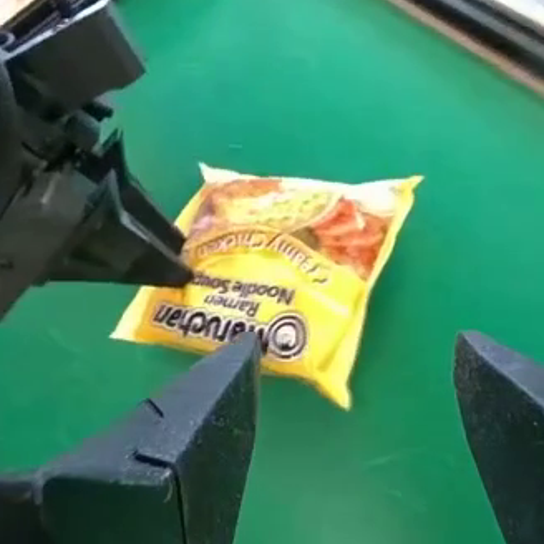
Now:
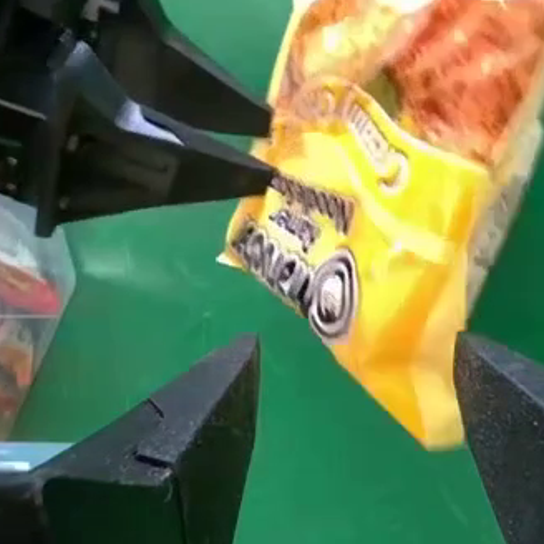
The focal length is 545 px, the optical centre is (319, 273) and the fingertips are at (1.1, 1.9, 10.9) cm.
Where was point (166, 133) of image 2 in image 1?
[142, 234]
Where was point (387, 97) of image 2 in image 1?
[308, 241]
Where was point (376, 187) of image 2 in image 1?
[312, 283]
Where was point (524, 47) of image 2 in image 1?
[378, 236]
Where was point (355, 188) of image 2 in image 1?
[294, 282]
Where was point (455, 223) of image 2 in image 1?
[354, 305]
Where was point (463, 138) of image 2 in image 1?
[357, 268]
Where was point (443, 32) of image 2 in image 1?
[345, 220]
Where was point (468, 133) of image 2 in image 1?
[359, 266]
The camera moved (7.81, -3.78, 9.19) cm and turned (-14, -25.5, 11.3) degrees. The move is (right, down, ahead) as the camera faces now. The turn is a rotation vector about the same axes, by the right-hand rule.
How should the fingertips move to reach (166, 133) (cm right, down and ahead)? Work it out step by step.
Match in image 1: (142, 234)
Lens distortion: small
With the camera's turn undone = (142, 234) rotated by (14, 25.5, -11.3) degrees = (371, 111)
Shift in x = 371 - 166 = 205 px
Pixels from centre = 371 - 319 = 52 px
Depth = (focal length * move right - pixels from centre * move ahead) / shift = (545 * 7.81 - 52 * 9.19) / 205 = (4256.45 - 477.88) / 205 = 3778.57 / 205 = 18.4 cm
Right of the camera = (x - centre x) * depth / focal length = (166 - 319) * 18.4 / 545 = -5.2 cm
Down from the camera = (y - centre y) * depth / focal length = (133 - 273) * 18.4 / 545 = -4.7 cm
From the fingertips = (right, down, depth) - fingertips = (-5.2, -4.7, 18.4) - (1.1, 1.9, 10.9) = (-6.3, -6.6, 7.5) cm
Would the fingertips close on that exact spot? no
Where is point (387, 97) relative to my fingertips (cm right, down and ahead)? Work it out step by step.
Match in image 1: (308, 241)
Lens distortion: small
With the camera's turn undone = (308, 241) rotated by (14, 25.5, -11.3) degrees = (549, 68)
Shift in x = 549 - 387 = 162 px
Pixels from centre = 549 - 319 = 230 px
Depth = (focal length * move right - pixels from centre * move ahead) / shift = (545 * 7.81 - 230 * 9.19) / 162 = (4256.45 - 2113.7) / 162 = 2142.75 / 162 = 13.2 cm
Right of the camera = (x - centre x) * depth / focal length = (387 - 319) * 13.2 / 545 = 1.6 cm
Down from the camera = (y - centre y) * depth / focal length = (97 - 273) * 13.2 / 545 = -4.3 cm
From the fingertips = (right, down, depth) - fingertips = (1.6, -4.3, 13.2) - (1.1, 1.9, 10.9) = (0.5, -6.2, 2.3) cm
Would the fingertips close on that exact spot? no
